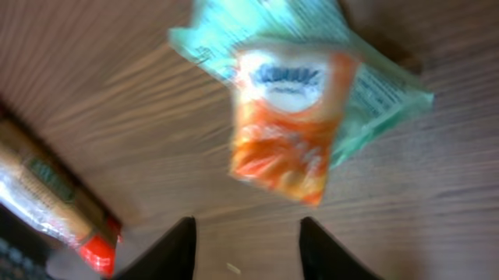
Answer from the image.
Query: In the gripper's frame, what's the up/down move from the current aim to the orange package at (293, 80)?
[A] up by 5 cm
[B] down by 5 cm
Result: [A]
Query: How far forward of the tool tip is the orange package at (293, 80), along the tool axis?
[A] 5 cm
[B] 3 cm
Result: [B]
Query: Move the end effector until it points at the crinkled pale-green packet — how far in each direction, sideways and vertical?
[A] right by 7 cm and up by 4 cm
[B] right by 7 cm and down by 4 cm
[C] left by 7 cm and down by 4 cm
[D] left by 7 cm and up by 4 cm
Result: [A]
